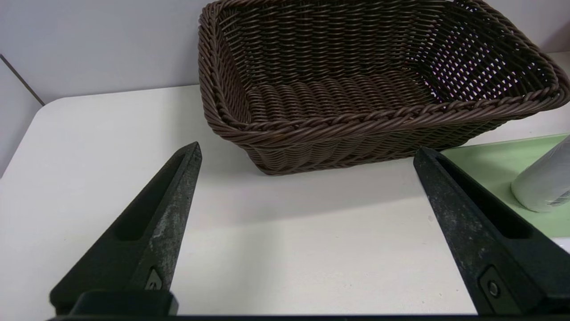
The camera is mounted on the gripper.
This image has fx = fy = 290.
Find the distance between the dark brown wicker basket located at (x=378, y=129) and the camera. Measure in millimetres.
~199 mm
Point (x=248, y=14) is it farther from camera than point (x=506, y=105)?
yes
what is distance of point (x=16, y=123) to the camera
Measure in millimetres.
~323 mm
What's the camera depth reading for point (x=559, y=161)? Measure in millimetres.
~230 mm
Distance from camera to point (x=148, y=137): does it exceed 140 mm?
yes
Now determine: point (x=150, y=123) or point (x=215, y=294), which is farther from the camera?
point (x=150, y=123)
